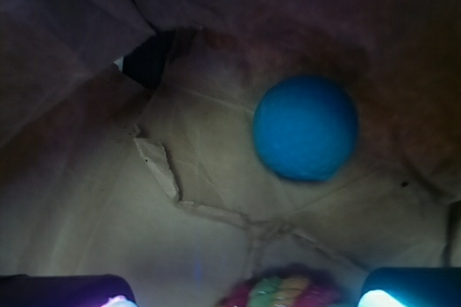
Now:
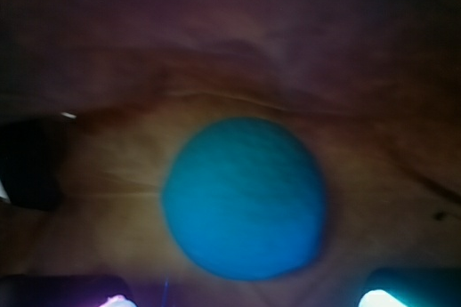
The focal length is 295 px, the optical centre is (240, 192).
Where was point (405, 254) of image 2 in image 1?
[377, 198]
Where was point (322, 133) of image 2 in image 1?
[359, 107]
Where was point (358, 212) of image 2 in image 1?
[359, 164]
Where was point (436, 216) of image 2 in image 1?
[402, 183]
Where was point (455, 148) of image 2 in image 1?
[431, 145]
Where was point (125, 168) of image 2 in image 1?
[220, 79]
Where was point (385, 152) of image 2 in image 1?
[390, 133]
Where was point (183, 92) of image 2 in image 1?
[287, 44]
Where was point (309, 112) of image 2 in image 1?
[360, 90]
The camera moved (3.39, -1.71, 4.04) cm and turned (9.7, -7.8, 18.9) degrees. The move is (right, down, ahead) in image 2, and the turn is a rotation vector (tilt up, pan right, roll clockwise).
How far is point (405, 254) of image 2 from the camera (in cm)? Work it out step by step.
Same point in image 1: (377, 198)
Lens distortion: too large to triangulate
Estimated depth ≈ 8.2 cm
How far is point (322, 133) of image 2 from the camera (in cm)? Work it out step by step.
Same point in image 1: (359, 107)
Lens distortion: small
With the camera's turn undone = (359, 107) rotated by (-9.7, 7.8, -18.9) degrees = (374, 114)
Parallax in x = 374 − 322 = 52 px
Pixels from centre = 374 − 240 = 134 px
Depth = (focal length × move right − pixels from centre × move ahead) / parallax = (295 × 3.39 − 134 × 4.04) / 52 = (1000.05 − 541.36) / 52 = 458.69 / 52 = 8.8 cm
